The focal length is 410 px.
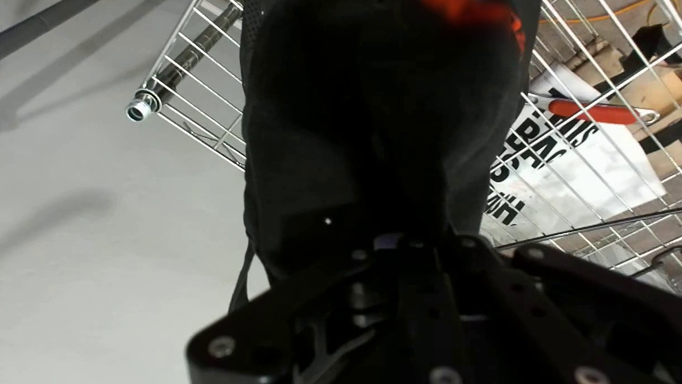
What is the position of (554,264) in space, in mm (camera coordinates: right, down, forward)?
(61, 21, 117)

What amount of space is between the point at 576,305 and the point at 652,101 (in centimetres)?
75.2

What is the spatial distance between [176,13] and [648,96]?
1.138 meters

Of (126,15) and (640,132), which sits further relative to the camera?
(126,15)

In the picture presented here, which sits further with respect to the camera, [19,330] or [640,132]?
[640,132]

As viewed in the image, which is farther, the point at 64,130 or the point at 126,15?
the point at 126,15

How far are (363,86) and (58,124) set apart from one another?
77.7 cm

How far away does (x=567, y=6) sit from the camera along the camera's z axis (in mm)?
640

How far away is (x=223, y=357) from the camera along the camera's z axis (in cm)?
8.5

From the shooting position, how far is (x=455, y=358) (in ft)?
0.245

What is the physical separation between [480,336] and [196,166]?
82.8cm

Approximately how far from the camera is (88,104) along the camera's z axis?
0.800 meters

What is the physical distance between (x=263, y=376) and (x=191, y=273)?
2.165 ft

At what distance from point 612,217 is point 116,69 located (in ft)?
3.519

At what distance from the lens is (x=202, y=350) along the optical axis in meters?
0.086

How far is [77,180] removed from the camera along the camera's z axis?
0.690m

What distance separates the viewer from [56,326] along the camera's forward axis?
21.58 inches

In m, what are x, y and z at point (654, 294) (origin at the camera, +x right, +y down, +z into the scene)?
(0.079, 0.026, 0.103)

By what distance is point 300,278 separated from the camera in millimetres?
113

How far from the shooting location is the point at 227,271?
28.93 inches

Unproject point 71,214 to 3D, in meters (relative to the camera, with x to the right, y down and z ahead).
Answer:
(-0.421, 0.035, 0.649)

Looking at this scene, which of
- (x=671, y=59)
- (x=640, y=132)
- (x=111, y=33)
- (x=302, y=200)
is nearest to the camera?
(x=302, y=200)

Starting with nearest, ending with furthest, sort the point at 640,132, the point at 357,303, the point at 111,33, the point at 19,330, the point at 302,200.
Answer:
1. the point at 357,303
2. the point at 302,200
3. the point at 19,330
4. the point at 640,132
5. the point at 111,33
